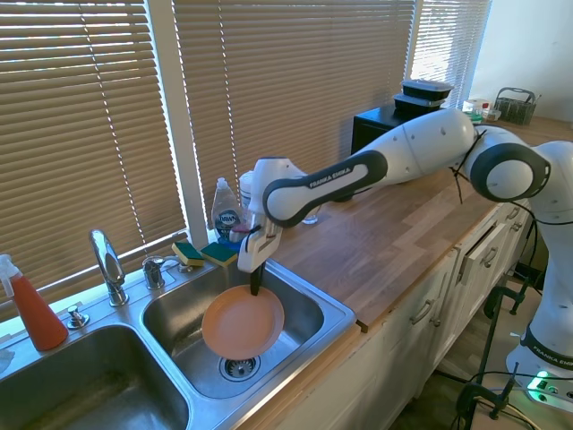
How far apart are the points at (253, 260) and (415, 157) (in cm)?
40.4
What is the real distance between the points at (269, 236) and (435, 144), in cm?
41.7
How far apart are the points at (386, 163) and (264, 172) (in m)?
0.27
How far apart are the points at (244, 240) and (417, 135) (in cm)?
41.9
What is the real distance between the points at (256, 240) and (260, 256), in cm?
5.9
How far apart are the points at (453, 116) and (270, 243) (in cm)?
49.7
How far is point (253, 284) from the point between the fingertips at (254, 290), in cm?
2.5
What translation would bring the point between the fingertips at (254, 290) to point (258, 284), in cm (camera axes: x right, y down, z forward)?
1.1, -2.0, -2.0
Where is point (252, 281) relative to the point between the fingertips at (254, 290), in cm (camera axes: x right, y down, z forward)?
-0.5, -2.6, -1.7
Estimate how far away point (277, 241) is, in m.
0.97
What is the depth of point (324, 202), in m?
0.70
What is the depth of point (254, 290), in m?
0.92
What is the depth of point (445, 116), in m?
0.67
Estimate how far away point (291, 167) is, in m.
0.82
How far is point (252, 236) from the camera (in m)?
0.81
